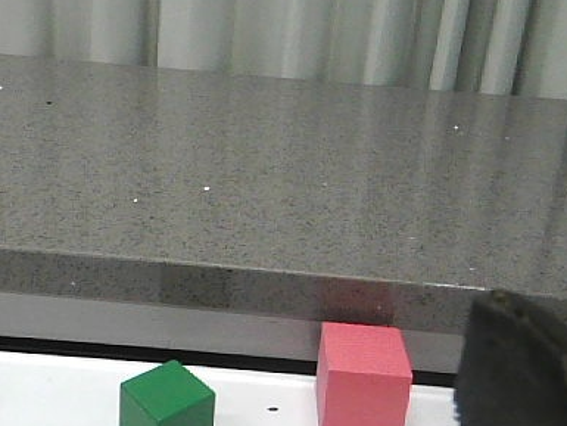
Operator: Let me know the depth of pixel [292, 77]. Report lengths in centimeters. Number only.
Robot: 118.3
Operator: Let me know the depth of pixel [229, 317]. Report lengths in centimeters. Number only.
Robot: 59.3
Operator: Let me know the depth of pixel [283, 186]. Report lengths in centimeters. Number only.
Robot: 73.7
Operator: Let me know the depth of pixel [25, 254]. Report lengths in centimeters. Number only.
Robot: 56.5
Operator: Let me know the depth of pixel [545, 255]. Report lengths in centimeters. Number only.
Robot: 64.8
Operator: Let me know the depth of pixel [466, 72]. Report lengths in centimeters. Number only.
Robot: 121.2
